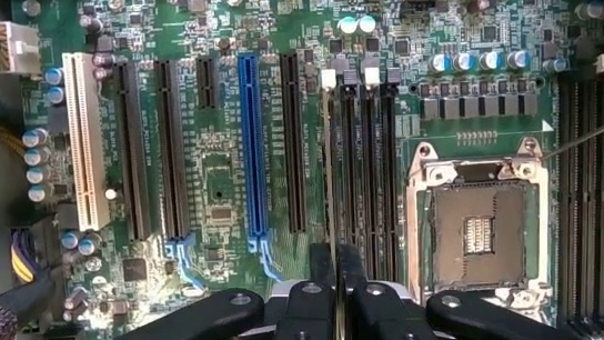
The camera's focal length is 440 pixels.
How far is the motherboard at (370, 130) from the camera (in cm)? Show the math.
Real size ≈ 27.5 cm
Edges: (31, 147), (562, 121)
Apparent size = √((562 − 31)² + (147 − 121)²) = 532 px
Depth = focal length × real size / apparent size = 440 × 27.5 / 532 = 22.7 cm
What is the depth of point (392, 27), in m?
0.222
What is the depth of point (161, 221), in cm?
22.8
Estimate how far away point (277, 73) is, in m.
0.223
